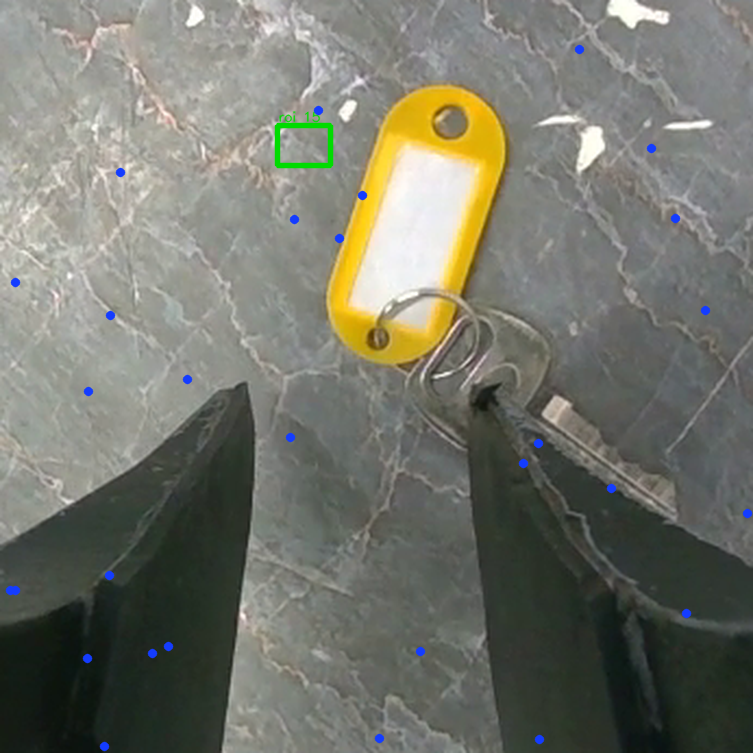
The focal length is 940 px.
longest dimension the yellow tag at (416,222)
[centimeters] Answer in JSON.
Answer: {"value_cm": 5.0}
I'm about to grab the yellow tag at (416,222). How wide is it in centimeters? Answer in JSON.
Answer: {"value_cm": 2.2}
